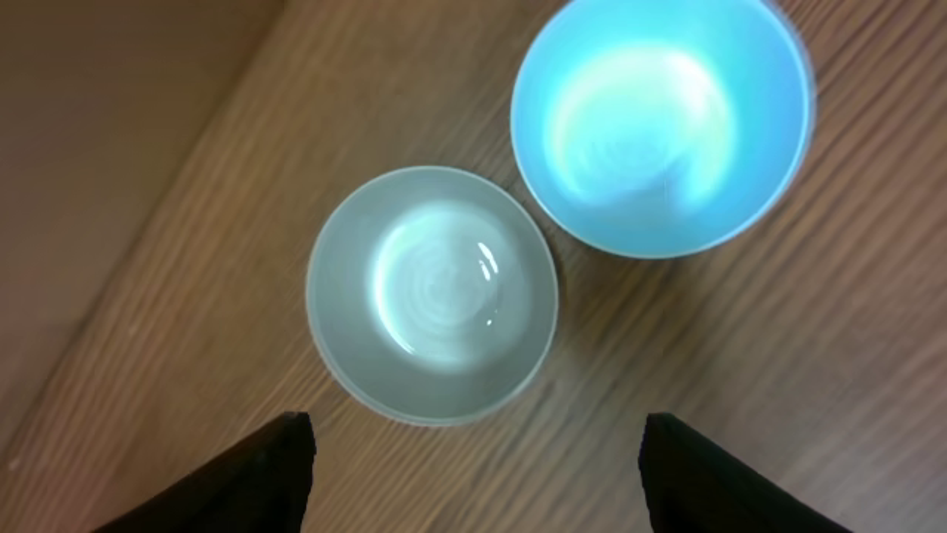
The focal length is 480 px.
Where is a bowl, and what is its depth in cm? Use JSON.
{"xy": [662, 113], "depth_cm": 24.2}
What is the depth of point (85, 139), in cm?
23.2
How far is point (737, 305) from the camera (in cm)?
24.2
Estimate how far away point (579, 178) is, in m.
0.251
